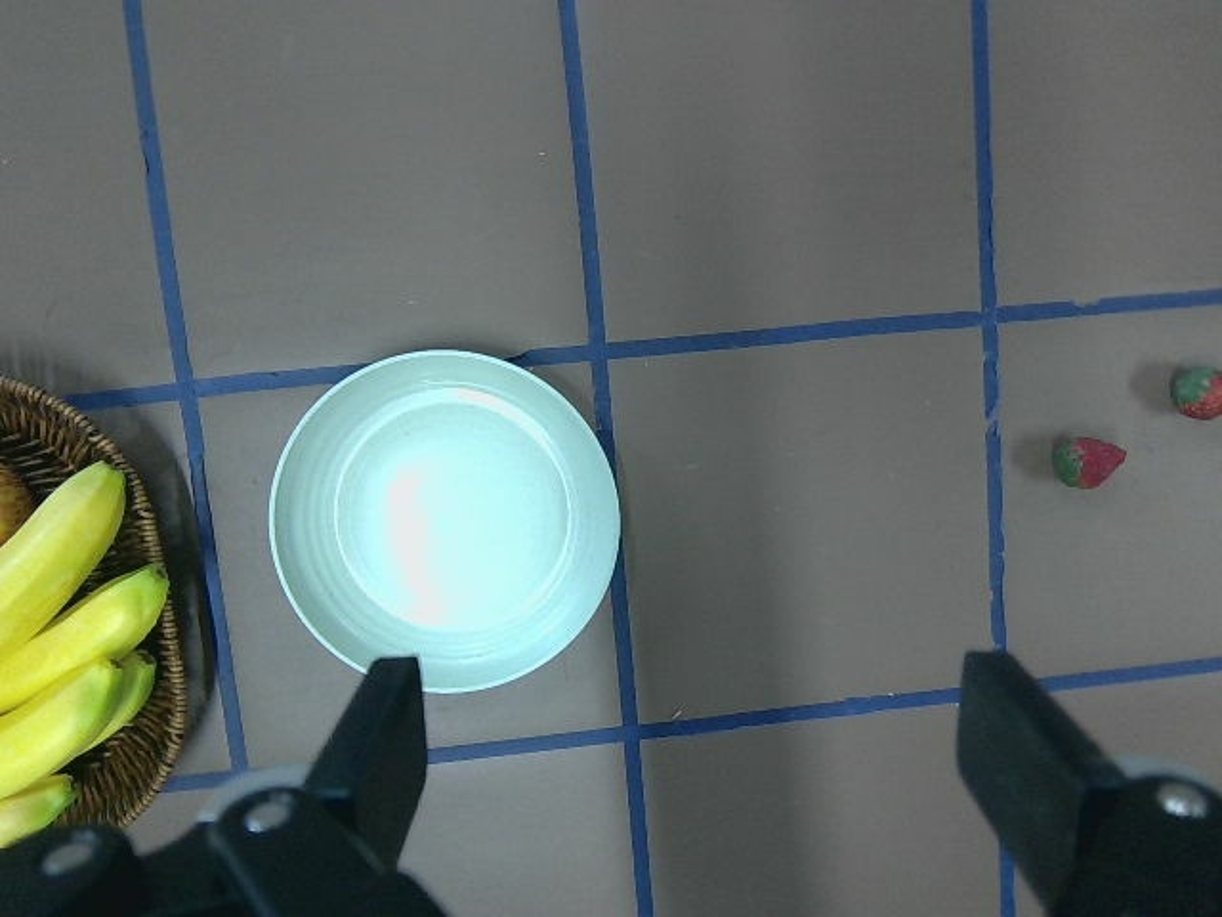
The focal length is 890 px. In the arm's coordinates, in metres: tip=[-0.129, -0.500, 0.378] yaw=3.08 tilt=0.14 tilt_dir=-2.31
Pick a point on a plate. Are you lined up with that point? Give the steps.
Plate: pixel (443, 514)
Going straight down, the gripper lands at: (607, 463)
Offset right in the image ≈ -0.095 m
Offset up in the image ≈ -0.031 m
Image right, in the arm's axes = (cos(yaw), sin(yaw)) = (cos(3.08), sin(3.08)) = (-0.998, 0.062)
Image up, in the arm's axes = (-sin(yaw), cos(yaw)) = (-0.062, -0.998)
Move = offset right × image right + offset up × image up = -0.095 × (-0.998, 0.062) + (-0.031) × (-0.062, -0.998) = (0.097, 0.025) m
New position = tip + move = (-0.129, -0.500) + (0.097, 0.025) = (-0.032, -0.475) m
Length of the move = √(0.097² + 0.025²) = 0.100 m
Lined up (within 0.02 m)? 0.100 ≥ 0.02, so no
